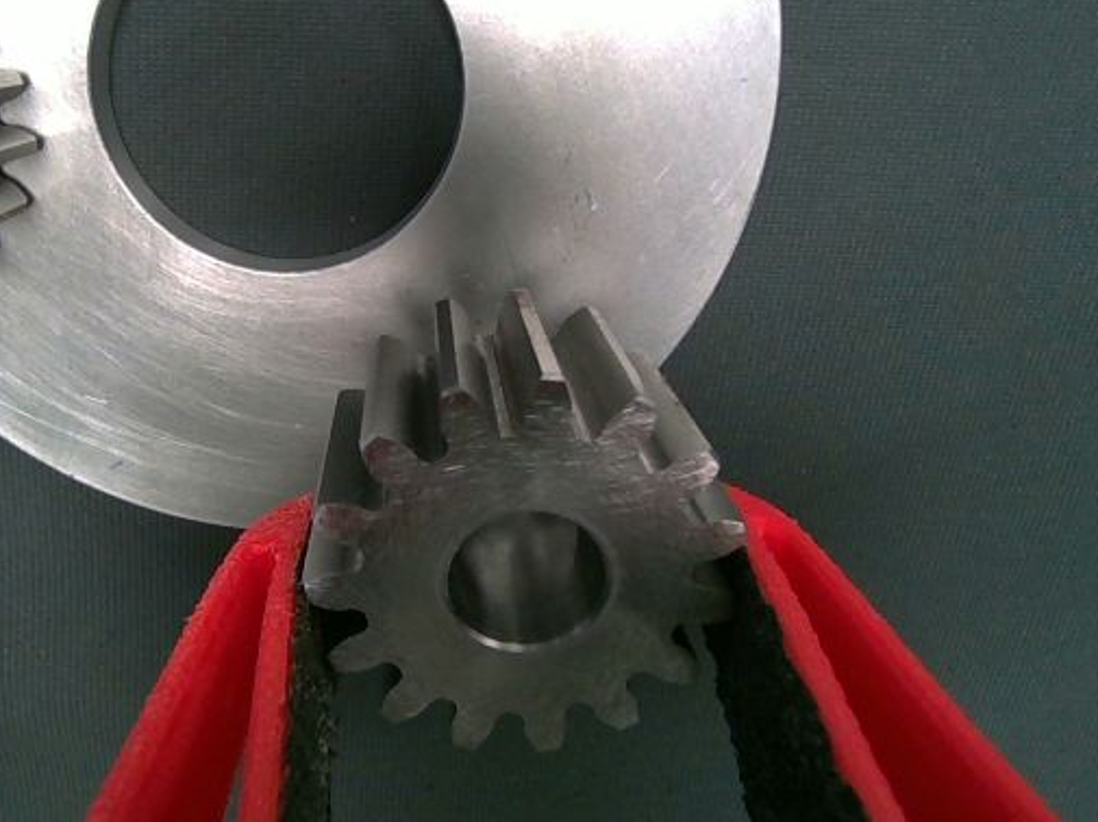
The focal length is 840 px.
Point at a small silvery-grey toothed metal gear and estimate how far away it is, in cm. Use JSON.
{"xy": [588, 464], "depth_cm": 7.5}
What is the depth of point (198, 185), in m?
0.120
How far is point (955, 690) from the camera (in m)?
0.157
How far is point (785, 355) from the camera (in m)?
0.133
